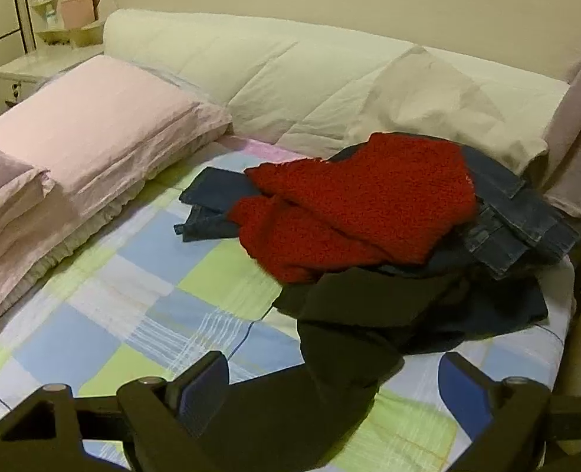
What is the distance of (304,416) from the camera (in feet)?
1.76

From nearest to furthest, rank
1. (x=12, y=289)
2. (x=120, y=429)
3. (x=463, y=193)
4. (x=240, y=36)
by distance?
(x=120, y=429)
(x=463, y=193)
(x=12, y=289)
(x=240, y=36)

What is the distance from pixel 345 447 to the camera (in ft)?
1.64

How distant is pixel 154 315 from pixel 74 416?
645mm

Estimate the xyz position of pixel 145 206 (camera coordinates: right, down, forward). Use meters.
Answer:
(-0.309, -0.065, 0.906)

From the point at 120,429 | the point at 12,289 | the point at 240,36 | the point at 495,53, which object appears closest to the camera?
the point at 120,429

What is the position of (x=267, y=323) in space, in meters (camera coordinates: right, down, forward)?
(-0.036, 0.134, 0.670)

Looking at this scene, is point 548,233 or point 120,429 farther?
point 548,233

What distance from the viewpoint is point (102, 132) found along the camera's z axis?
839 mm

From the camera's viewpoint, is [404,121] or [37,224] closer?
[37,224]

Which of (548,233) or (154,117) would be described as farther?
(154,117)

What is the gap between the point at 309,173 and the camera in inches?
30.91

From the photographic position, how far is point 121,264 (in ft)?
2.56

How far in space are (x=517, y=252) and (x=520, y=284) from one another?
124mm

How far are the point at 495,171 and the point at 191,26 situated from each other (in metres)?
0.92

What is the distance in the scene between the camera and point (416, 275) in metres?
0.57

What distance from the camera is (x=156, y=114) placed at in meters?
0.91

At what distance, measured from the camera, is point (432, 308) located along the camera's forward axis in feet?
1.88

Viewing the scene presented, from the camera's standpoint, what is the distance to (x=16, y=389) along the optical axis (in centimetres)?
57.4

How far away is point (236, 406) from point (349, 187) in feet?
1.20

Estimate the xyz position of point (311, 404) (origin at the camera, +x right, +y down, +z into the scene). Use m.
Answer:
(0.024, 0.219, 0.546)

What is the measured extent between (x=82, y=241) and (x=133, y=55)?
683 mm

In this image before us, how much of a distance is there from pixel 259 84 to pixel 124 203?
16.78 inches
